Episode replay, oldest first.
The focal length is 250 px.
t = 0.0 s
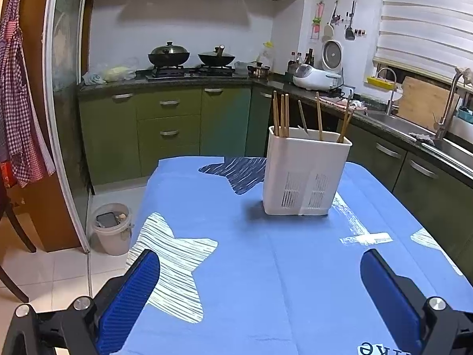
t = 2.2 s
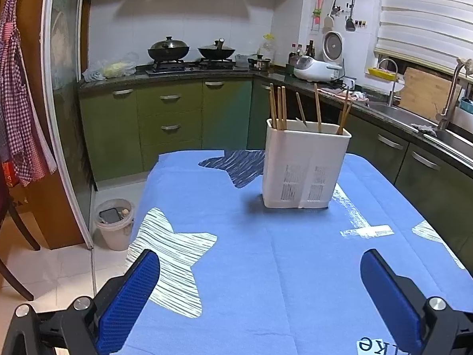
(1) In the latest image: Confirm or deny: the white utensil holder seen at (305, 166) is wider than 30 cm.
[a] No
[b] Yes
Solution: [a] No
